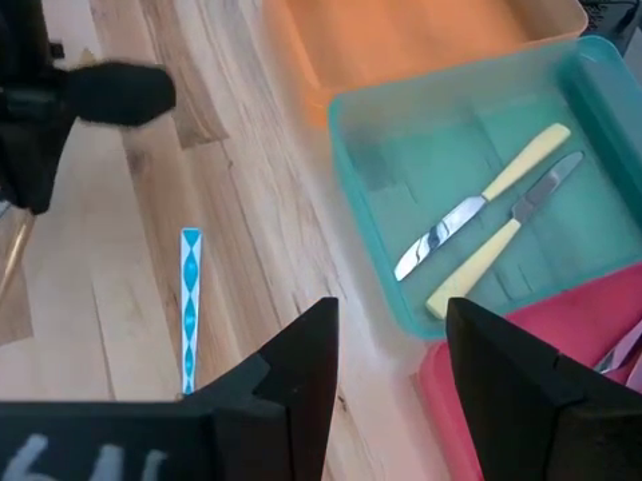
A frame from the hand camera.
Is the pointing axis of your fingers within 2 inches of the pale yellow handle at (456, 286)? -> no
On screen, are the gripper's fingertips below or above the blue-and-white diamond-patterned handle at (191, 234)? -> The gripper's fingertips appear below the blue-and-white diamond-patterned handle at (191, 234) in the image.
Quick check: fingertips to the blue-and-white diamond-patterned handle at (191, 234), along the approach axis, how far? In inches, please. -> 8.7 inches.
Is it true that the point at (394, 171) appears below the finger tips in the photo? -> No.
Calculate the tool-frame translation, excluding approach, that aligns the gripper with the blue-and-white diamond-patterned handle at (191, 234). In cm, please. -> It's 13.7 centimetres to the left and 5.7 centimetres down.
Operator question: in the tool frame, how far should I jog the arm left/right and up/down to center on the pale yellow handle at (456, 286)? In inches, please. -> The alignment correction needed for the pale yellow handle at (456, 286) in the gripper's own frame is 2.8 inches to the right and 3.8 inches down.
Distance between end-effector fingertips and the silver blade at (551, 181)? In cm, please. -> 33.3 centimetres, roughly.
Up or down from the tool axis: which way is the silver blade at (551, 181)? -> For pointing at the silver blade at (551, 181), the required vertical shift in the gripper's own frame is down.
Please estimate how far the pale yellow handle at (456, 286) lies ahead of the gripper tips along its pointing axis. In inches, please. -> About 8.3 inches, forward only.
